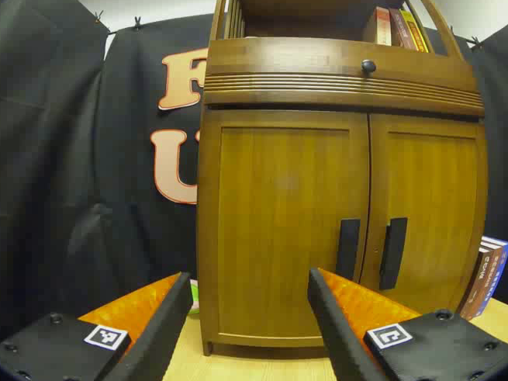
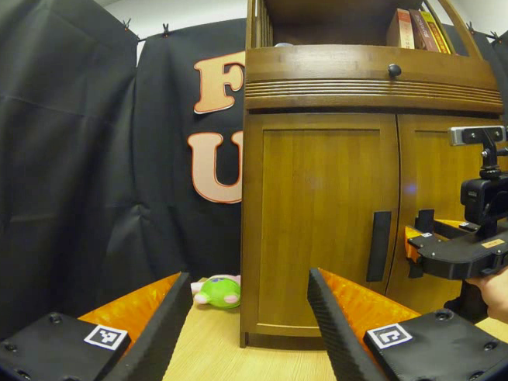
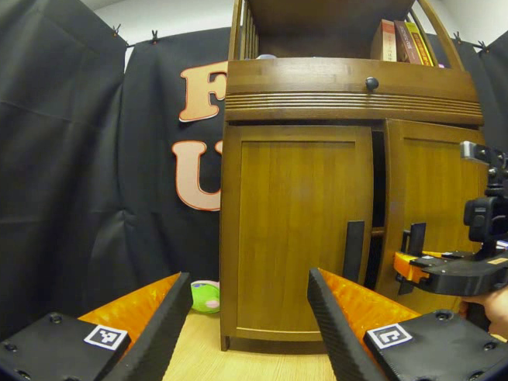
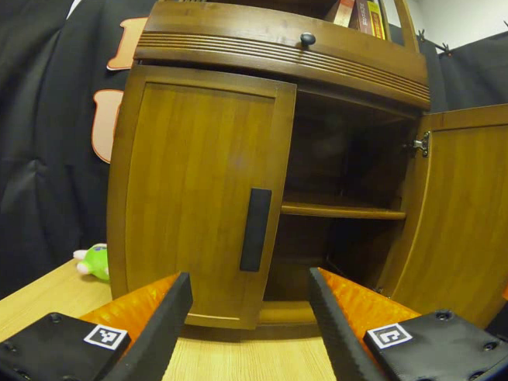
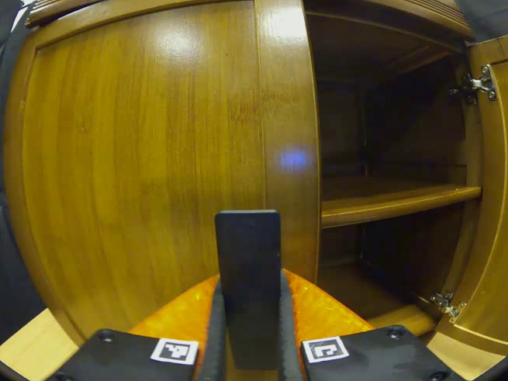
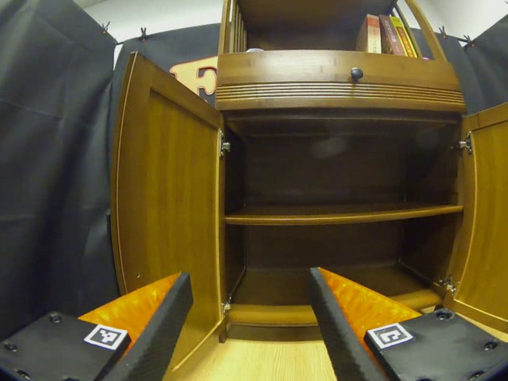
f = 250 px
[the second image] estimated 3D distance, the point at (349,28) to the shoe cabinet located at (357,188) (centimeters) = 82.9
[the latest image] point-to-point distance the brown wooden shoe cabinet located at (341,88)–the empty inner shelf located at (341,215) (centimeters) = 29.4
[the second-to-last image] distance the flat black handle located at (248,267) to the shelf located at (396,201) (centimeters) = 19.4
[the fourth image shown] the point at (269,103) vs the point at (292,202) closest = point at (269,103)
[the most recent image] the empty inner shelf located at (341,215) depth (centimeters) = 48.4
